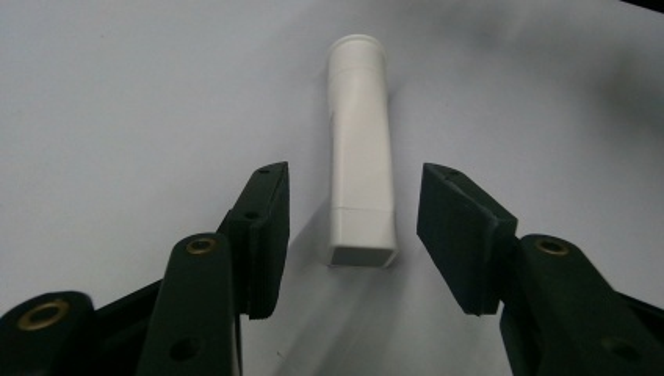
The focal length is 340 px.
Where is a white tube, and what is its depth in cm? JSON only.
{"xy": [360, 148], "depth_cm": 10.3}
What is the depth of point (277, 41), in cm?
17.4
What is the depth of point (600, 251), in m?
0.127
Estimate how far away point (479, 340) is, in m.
0.105
